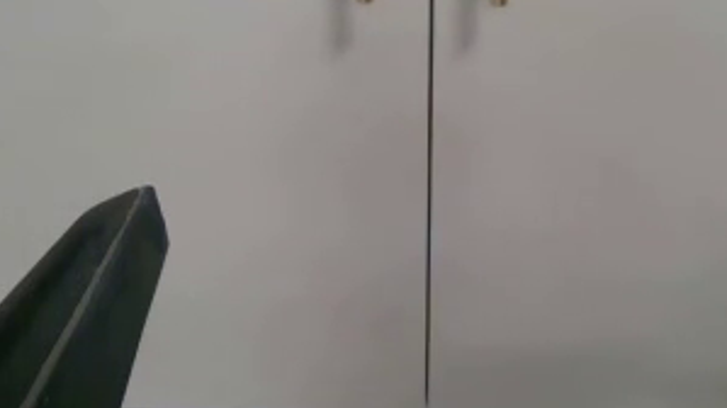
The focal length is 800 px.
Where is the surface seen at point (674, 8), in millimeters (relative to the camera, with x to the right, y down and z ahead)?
(196, -123, 495)

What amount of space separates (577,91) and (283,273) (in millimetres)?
279

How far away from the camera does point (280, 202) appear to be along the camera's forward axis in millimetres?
609

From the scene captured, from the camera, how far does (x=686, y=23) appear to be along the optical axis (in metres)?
0.500

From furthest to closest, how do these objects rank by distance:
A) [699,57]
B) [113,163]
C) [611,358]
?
[611,358]
[113,163]
[699,57]

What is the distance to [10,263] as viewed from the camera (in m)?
0.662

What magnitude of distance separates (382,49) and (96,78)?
19.8 cm

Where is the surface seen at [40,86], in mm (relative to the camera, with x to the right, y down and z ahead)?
(-224, -81, 556)

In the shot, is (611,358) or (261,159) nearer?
(261,159)

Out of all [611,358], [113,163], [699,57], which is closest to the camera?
[699,57]

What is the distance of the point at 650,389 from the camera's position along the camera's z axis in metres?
0.723

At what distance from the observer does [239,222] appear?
2.044 feet

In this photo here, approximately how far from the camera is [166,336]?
709 mm

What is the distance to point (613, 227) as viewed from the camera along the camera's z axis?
1.986 feet

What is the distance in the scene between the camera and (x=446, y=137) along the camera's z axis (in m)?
0.565

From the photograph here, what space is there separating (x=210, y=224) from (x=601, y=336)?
13.76 inches

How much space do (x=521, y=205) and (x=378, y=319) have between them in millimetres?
170

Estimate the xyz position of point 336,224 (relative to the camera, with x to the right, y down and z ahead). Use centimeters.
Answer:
(-2.2, 1.7, 62.0)

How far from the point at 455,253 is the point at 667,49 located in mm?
224

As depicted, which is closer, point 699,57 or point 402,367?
point 699,57

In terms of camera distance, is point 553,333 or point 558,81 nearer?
point 558,81

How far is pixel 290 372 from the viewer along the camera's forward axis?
73.4 centimetres

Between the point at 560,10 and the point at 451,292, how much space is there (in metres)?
0.259
